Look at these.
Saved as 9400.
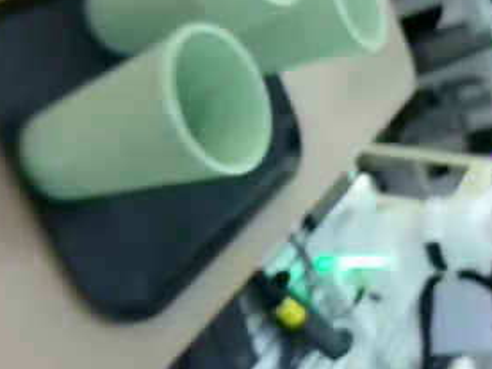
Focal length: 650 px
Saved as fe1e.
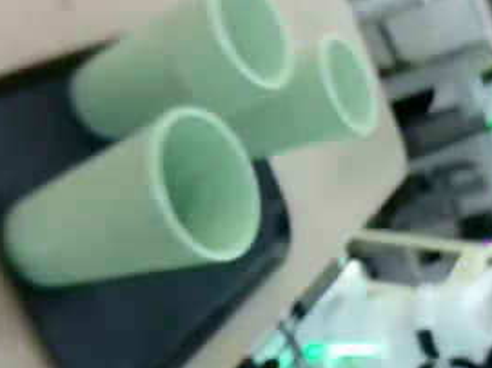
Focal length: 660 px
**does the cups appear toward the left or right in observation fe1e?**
left

